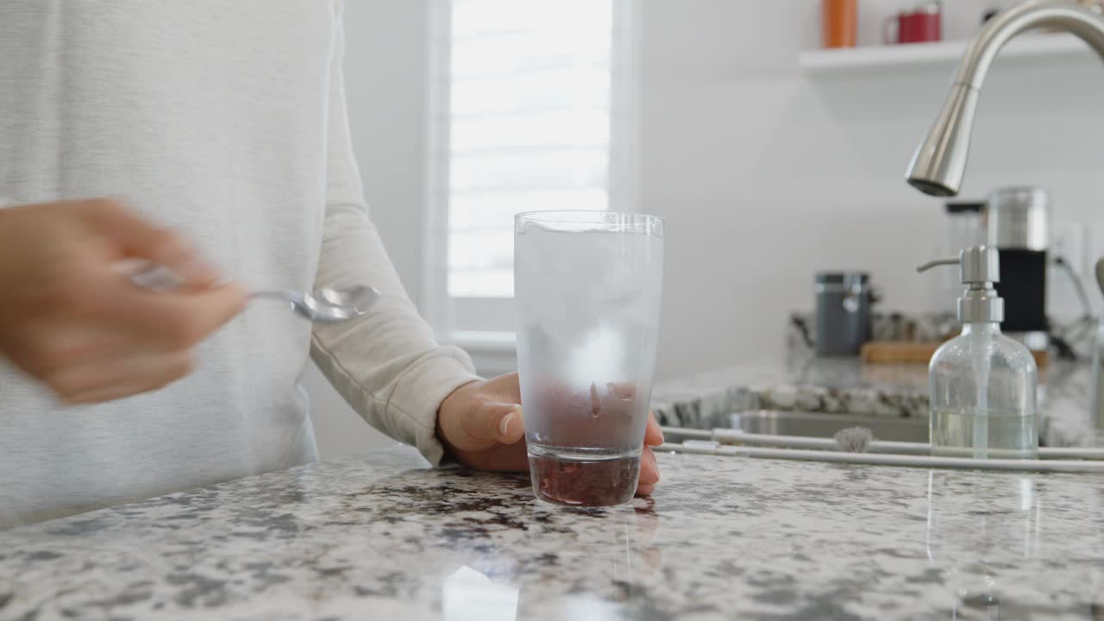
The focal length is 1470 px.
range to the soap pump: 1.06 meters
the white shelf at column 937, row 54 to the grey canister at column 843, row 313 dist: 0.44 meters
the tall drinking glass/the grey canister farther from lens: the grey canister
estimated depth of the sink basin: 1.62 meters
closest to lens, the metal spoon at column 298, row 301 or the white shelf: the metal spoon
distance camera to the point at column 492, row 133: 2.94 meters
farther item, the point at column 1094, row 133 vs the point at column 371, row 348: the point at column 1094, row 133
